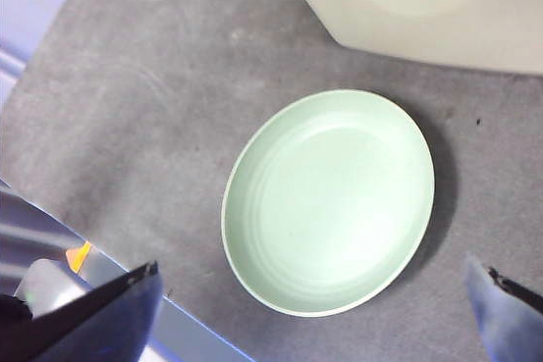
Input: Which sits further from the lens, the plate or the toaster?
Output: The plate
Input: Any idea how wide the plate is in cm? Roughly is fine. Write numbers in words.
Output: Twenty centimetres
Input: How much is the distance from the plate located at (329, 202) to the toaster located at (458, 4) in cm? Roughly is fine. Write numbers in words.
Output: Eighteen centimetres
